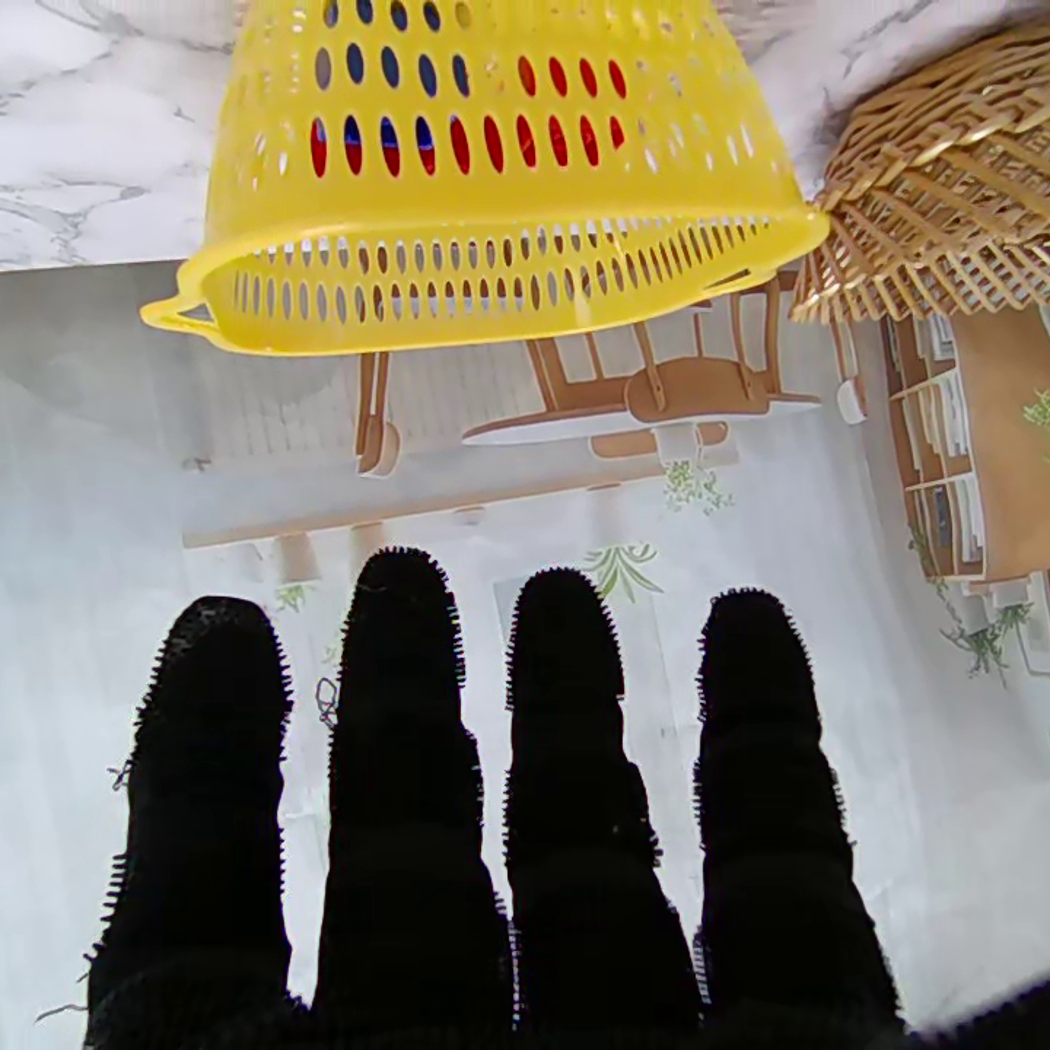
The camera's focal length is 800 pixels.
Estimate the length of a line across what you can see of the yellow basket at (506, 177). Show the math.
True size ≈ 13.1 cm
Opposite edges: (210, 177), (794, 177)
Size in the image = 794 - 210 = 584 px
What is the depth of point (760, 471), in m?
0.80
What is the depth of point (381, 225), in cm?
15.3
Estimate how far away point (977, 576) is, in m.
1.00
